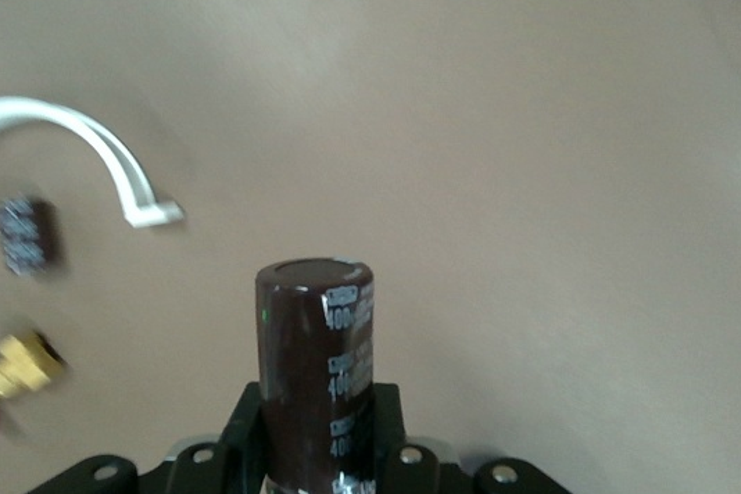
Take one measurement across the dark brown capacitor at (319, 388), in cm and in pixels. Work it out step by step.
True size ~ 2.8 cm
Endpoints: (260, 388), (371, 388)
Size in the image = 371 - 260 = 111 px
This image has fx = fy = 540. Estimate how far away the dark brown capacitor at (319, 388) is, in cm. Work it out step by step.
Depth = focal length * true size / size in the image = 540 * 2.8 / 111 = 13.6 cm
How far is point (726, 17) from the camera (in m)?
0.33
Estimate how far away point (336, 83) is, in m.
0.35
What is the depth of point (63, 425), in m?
0.38
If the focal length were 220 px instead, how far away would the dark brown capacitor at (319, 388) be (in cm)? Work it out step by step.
Depth = focal length * true size / size in the image = 220 * 2.8 / 111 = 5.5 cm
